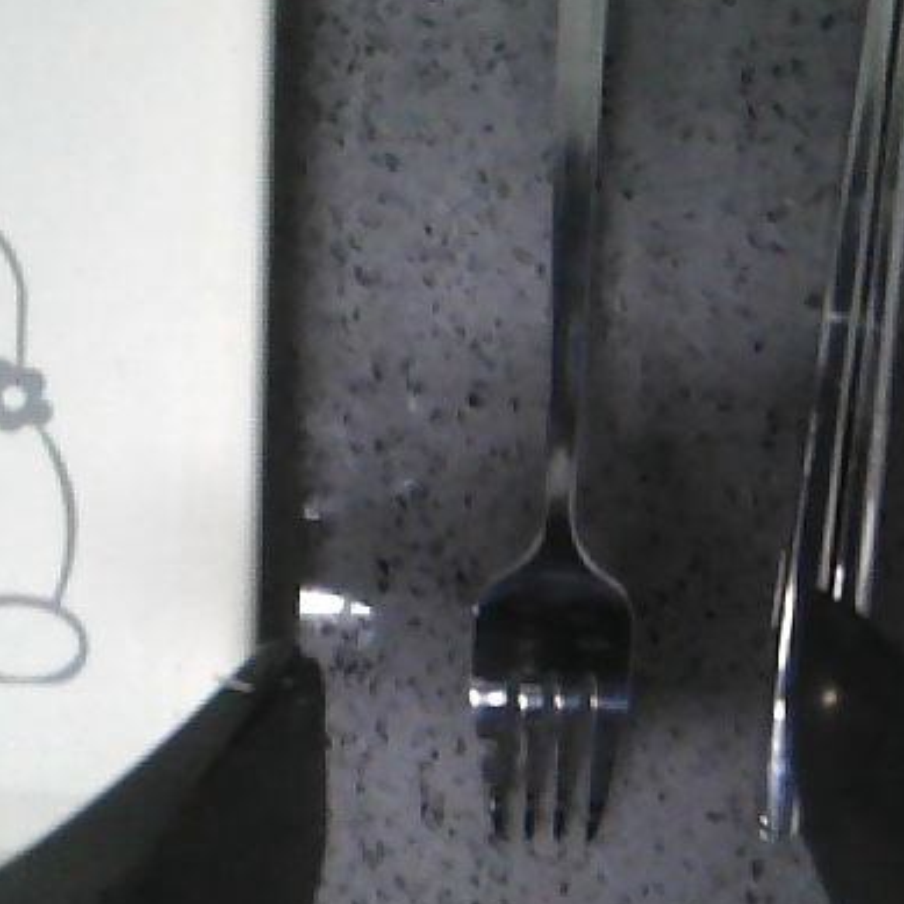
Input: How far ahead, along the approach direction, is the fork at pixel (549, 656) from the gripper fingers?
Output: Along where the gripper points, the separation between its tips and the fork at pixel (549, 656) is 5.2 cm.
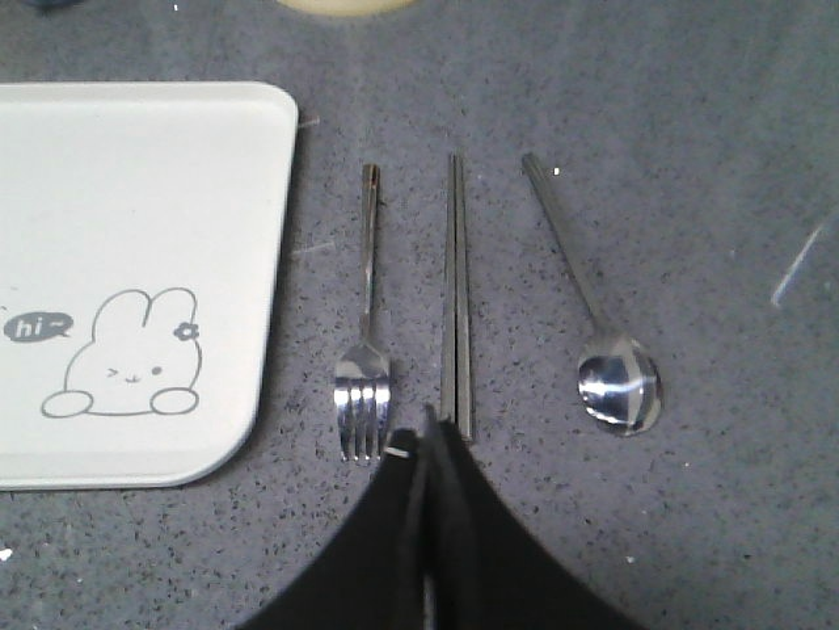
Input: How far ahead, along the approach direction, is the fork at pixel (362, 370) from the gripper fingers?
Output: Along where the gripper points, the separation between its tips and the fork at pixel (362, 370) is 16.7 cm.
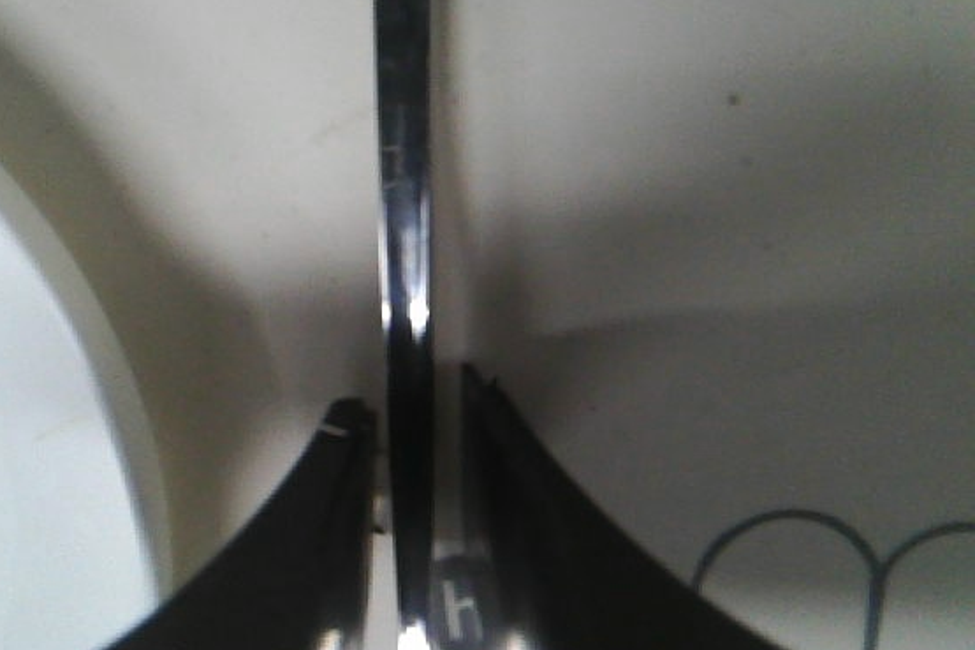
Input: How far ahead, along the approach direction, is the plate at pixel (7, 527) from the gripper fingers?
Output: Along where the gripper points, the separation between its tips and the plate at pixel (7, 527) is 1.8 cm.
